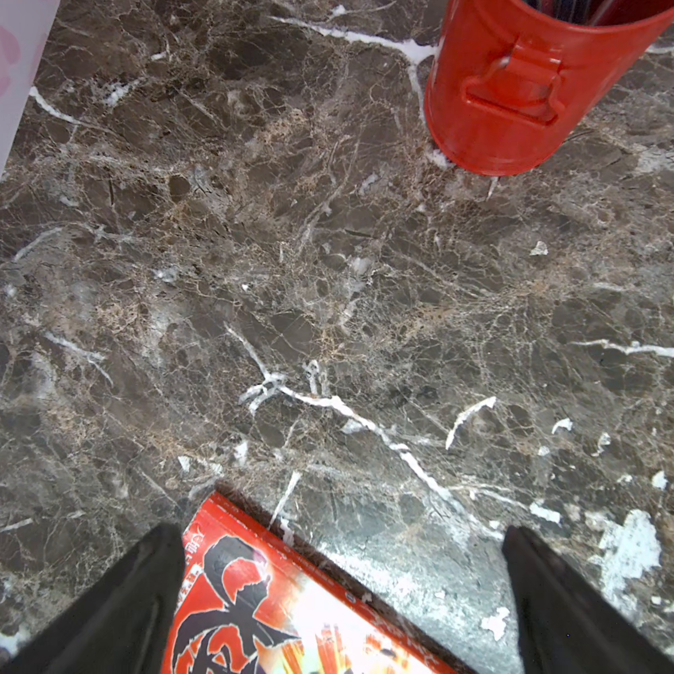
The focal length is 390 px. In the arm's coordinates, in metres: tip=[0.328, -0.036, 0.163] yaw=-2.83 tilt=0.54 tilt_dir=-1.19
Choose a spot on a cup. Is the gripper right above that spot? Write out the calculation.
Cup: pixel (504, 86)
Where the gripper would land: (353, 432)
Offset right in the image ≈ 0.066 m
Offset up in the image ≈ 0.149 m
Image right, in the arm's axes = (cos(yaw), sin(yaw)) = (cos(-2.83), sin(-2.83)) = (-0.952, -0.307)
Image up, in the arm's axes = (-sin(yaw), cos(yaw)) = (0.307, -0.952)
Move = offset right × image right + offset up × image up = 0.066 × (-0.952, -0.307) + 0.149 × (0.307, -0.952) = (-0.017, -0.162) m
New position = tip + move = (0.328, -0.036) + (-0.017, -0.162) = (0.311, -0.198) m
Length of the move = √((-0.017)² + (-0.162)²) = 0.163 m
Lined up (within 0.02 m)? 0.163 ≥ 0.02, so no
